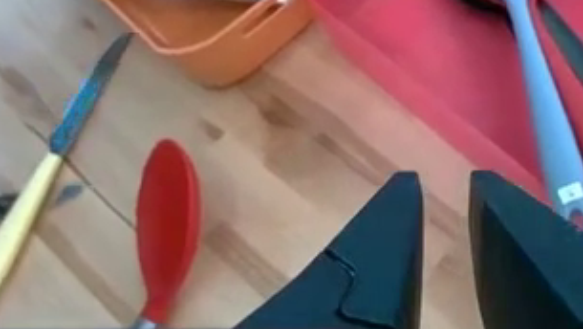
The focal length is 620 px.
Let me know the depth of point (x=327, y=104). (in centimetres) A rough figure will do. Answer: 45 cm, roughly.
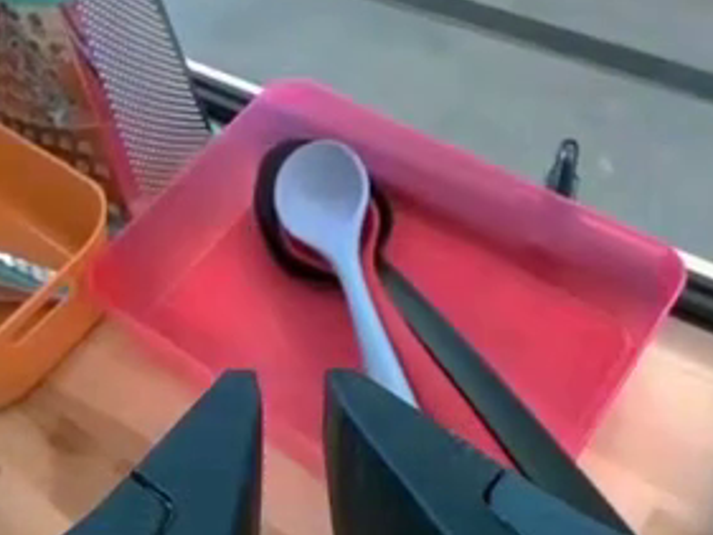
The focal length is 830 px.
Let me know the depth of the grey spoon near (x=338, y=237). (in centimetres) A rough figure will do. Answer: 46 cm, roughly.
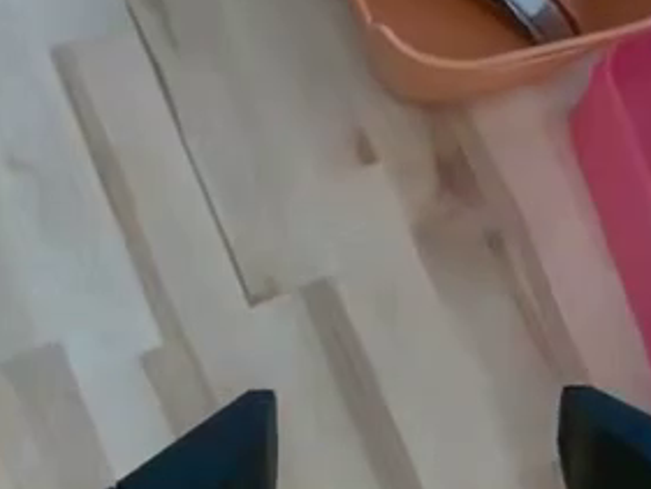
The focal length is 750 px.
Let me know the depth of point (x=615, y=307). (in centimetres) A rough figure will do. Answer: 38 cm, roughly.
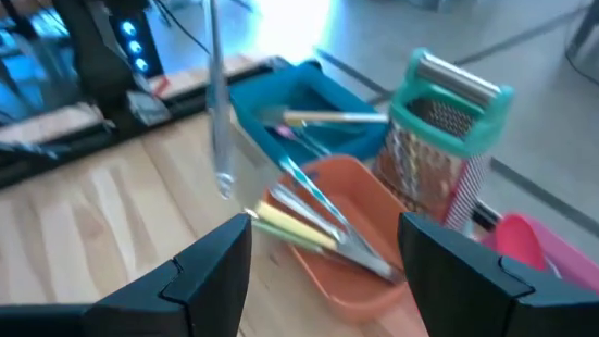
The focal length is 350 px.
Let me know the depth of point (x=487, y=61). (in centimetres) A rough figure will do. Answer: 253 cm, roughly.
